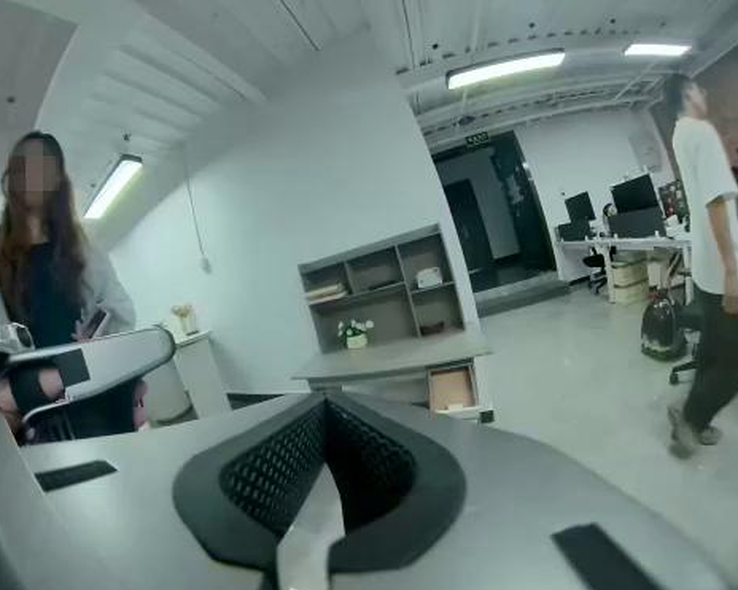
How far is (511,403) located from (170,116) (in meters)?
3.399

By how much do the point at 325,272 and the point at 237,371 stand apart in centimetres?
121.6

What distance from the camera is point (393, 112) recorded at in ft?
3.947

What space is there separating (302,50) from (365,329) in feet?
6.566

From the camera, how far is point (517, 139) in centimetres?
293.6

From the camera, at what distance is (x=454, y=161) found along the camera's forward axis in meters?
3.782

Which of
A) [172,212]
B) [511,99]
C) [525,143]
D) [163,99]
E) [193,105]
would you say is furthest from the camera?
[525,143]

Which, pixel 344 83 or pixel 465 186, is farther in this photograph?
pixel 465 186

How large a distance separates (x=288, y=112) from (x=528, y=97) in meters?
3.275

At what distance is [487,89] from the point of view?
6.766 feet

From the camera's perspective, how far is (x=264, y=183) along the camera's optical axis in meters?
1.456

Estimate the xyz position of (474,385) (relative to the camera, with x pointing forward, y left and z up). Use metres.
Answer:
(0.977, -0.454, -0.388)

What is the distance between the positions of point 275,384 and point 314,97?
2.137 meters

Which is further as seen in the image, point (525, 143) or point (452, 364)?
point (525, 143)

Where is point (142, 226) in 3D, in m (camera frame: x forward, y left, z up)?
(1.835, 2.450, 0.703)

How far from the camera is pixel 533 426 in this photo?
4.046 feet

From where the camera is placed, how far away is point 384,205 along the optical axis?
4.384 feet

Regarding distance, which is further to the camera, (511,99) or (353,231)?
(511,99)

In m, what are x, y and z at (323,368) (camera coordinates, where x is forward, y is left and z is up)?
(1.247, 0.236, -0.396)

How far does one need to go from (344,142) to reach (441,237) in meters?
0.835

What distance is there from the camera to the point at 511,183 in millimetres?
3487

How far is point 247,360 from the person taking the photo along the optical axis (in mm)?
1775

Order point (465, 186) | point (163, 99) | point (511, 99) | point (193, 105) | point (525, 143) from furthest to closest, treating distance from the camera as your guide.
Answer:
1. point (465, 186)
2. point (525, 143)
3. point (511, 99)
4. point (193, 105)
5. point (163, 99)
